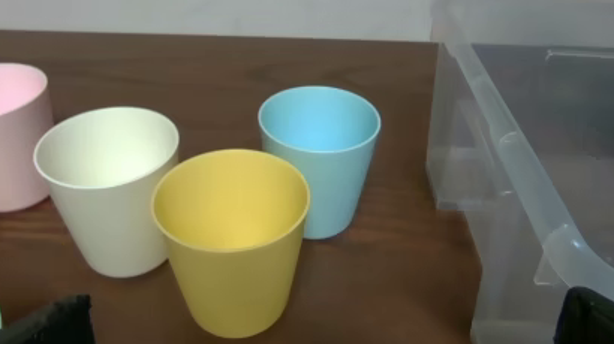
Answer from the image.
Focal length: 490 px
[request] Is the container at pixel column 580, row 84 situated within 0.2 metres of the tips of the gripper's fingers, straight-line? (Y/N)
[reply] N
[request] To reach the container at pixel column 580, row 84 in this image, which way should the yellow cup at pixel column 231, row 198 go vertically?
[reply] up
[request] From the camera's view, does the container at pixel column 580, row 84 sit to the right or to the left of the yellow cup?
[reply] right
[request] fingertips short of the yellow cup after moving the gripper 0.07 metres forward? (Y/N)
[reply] Y
